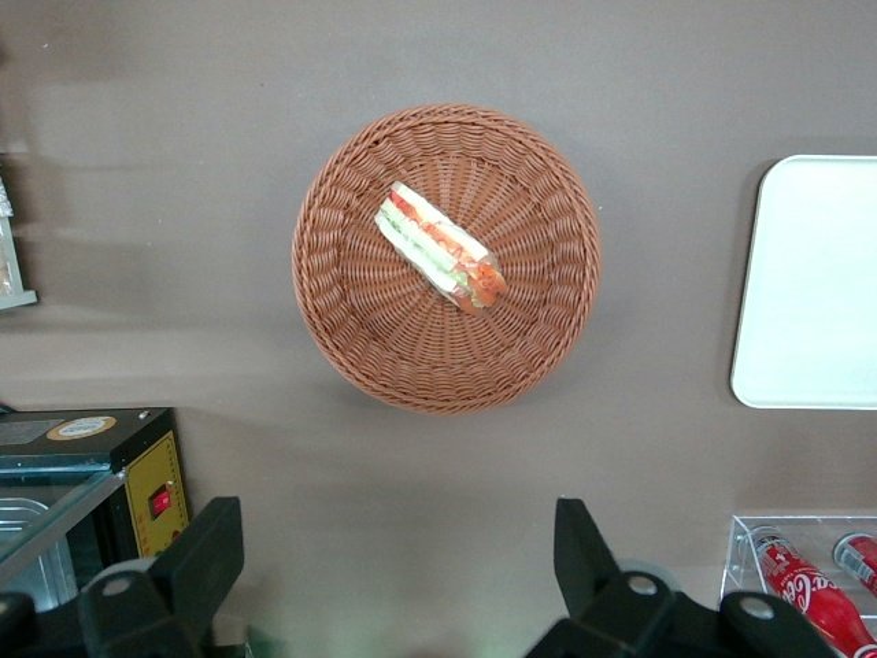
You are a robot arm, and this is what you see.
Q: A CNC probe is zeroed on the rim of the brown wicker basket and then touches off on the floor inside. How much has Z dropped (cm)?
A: about 4.1 cm
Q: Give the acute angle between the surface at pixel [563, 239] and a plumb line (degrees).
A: about 35 degrees
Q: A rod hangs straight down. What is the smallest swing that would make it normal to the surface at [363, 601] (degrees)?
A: about 0 degrees
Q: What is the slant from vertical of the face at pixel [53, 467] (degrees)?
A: about 87 degrees
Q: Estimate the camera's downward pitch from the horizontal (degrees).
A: about 77 degrees
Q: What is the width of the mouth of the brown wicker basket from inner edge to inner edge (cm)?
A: about 27.4 cm
